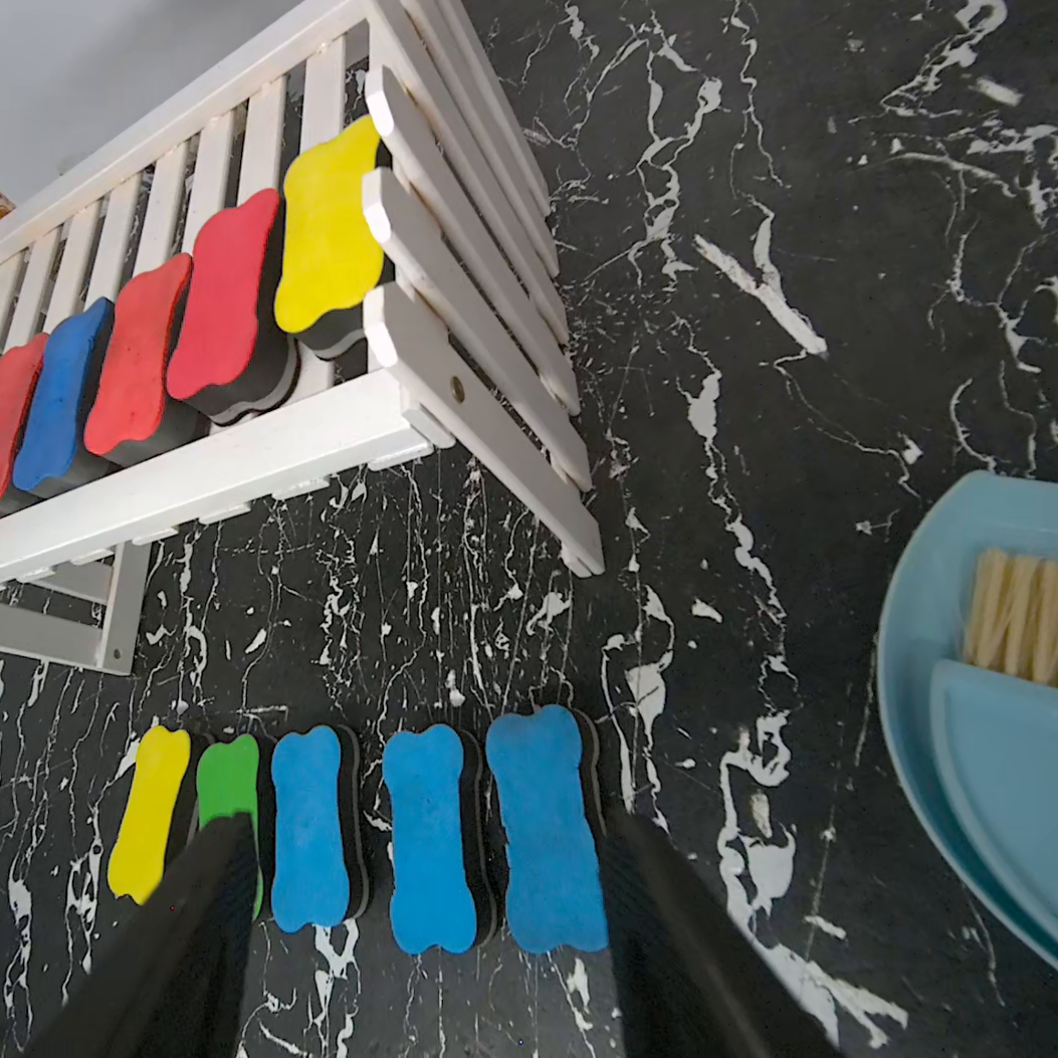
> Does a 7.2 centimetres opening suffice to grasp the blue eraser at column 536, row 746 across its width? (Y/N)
Y
